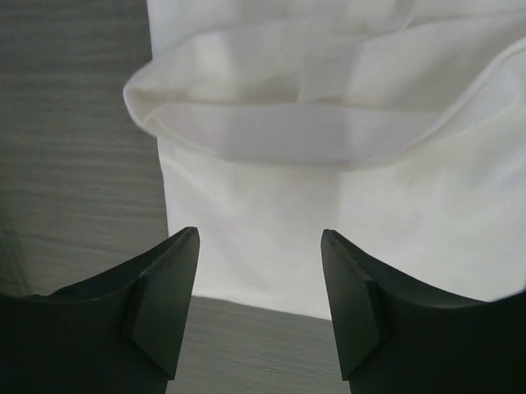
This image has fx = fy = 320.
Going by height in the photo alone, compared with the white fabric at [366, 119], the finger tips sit lower.
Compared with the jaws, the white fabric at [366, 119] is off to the right.
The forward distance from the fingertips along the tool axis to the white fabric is 7.4 centimetres.
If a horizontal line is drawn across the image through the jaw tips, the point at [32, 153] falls above it.
